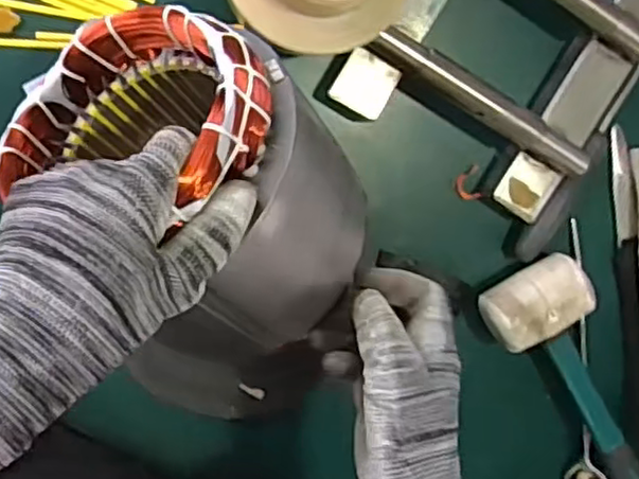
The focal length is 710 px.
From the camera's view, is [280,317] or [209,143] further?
[280,317]

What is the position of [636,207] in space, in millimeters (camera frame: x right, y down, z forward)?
(231, -25, 542)

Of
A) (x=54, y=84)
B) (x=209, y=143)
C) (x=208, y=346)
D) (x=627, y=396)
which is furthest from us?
(x=627, y=396)

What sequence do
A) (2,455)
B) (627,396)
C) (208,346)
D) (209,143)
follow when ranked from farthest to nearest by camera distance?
(627,396), (208,346), (209,143), (2,455)

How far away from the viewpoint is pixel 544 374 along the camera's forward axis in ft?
1.85

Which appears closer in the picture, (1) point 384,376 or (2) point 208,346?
(1) point 384,376

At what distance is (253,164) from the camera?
31.5 centimetres

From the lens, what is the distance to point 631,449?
0.56 m

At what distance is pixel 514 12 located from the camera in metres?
0.54

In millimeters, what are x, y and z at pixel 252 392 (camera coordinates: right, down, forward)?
(-49, 110, 515)

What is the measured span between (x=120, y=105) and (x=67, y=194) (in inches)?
5.08

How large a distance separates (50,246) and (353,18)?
23.0 centimetres

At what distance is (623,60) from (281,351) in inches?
12.42

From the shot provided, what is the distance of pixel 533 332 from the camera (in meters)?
0.51

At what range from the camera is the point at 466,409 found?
1.970ft

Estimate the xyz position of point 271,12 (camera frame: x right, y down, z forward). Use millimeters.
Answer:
(-28, -131, 399)

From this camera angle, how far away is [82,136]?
37.1cm

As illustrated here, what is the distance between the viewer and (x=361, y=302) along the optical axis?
0.38 metres

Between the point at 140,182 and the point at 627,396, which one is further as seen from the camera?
the point at 627,396

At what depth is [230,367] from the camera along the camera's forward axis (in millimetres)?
511

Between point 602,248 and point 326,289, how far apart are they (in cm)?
28.1

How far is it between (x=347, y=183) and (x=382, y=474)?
0.468 feet

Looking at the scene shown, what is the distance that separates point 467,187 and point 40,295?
0.35m
